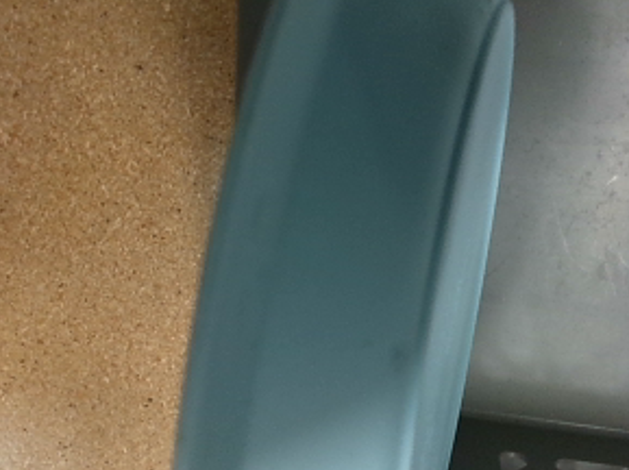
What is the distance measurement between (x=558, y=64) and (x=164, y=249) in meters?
0.17

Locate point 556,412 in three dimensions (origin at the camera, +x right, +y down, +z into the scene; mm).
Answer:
(82, 60, 226)

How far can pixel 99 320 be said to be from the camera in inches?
11.70

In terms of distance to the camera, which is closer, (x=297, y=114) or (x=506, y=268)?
(x=297, y=114)

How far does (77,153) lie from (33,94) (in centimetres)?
2.8

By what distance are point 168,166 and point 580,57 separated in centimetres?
15.8

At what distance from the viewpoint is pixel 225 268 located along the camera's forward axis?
5.9cm

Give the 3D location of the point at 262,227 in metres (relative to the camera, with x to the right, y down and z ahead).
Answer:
(-0.005, -0.001, 0.062)

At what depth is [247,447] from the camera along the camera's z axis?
0.06 m

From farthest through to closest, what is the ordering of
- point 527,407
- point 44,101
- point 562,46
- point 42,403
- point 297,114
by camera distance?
1. point 42,403
2. point 44,101
3. point 527,407
4. point 562,46
5. point 297,114

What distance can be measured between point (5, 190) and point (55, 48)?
0.07 m

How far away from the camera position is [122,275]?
28.8 cm

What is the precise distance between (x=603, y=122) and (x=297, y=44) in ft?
0.52

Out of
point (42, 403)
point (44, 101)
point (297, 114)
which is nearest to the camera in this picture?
point (297, 114)

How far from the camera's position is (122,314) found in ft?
0.97

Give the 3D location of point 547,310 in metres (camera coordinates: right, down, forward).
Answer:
(0.075, 0.024, 0.215)

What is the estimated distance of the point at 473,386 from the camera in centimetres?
22.8

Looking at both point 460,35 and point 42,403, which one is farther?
point 42,403

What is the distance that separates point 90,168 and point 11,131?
35 mm

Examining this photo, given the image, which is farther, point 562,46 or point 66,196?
point 66,196

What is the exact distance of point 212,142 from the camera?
264mm

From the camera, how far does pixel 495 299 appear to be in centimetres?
21.7

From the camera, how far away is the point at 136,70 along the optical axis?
25.9 cm
